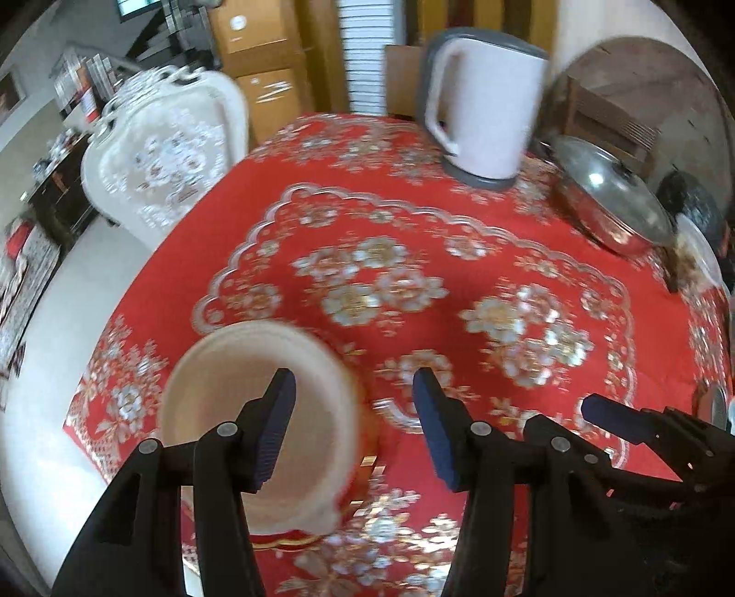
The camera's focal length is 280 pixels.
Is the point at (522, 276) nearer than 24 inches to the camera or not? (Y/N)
Y.
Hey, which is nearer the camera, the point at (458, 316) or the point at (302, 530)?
The point at (302, 530).
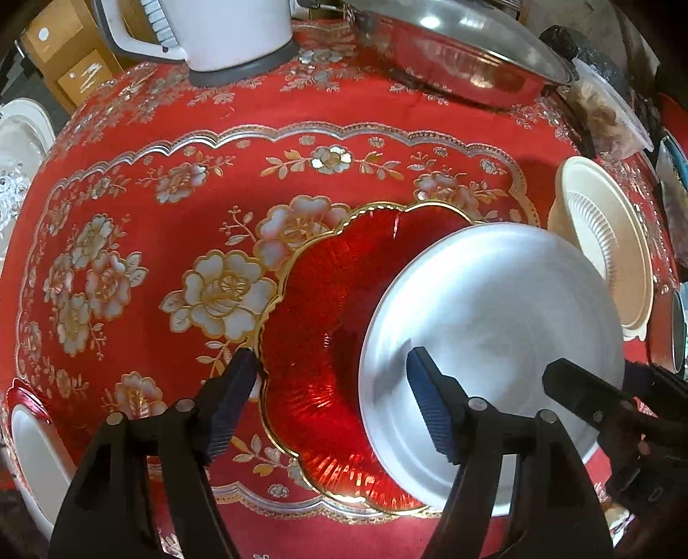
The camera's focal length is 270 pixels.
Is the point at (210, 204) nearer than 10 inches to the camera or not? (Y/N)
Y.
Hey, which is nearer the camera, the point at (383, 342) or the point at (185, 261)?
The point at (383, 342).
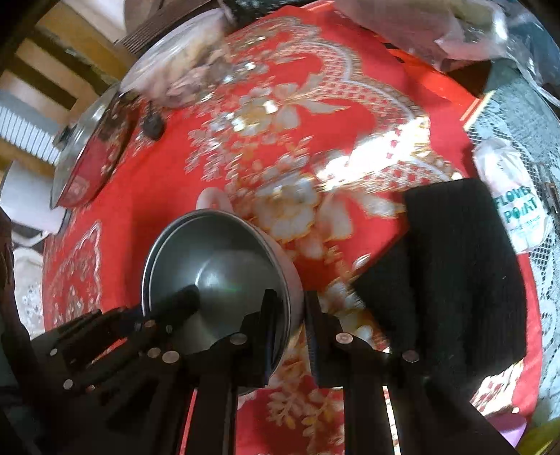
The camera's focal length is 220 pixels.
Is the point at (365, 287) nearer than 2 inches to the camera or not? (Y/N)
N.
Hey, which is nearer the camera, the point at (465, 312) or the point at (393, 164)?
The point at (465, 312).
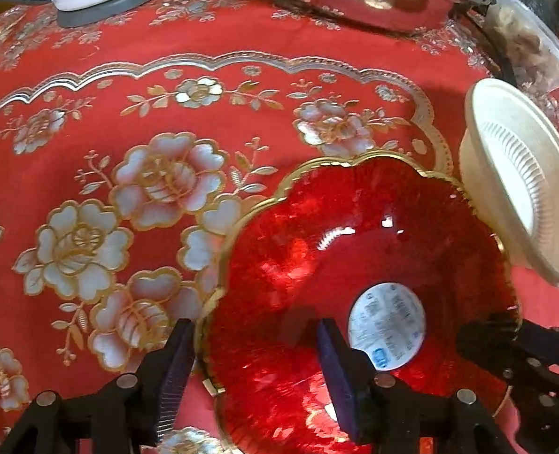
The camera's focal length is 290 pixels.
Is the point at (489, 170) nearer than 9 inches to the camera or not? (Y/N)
Y.
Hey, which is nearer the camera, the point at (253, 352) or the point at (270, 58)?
The point at (253, 352).
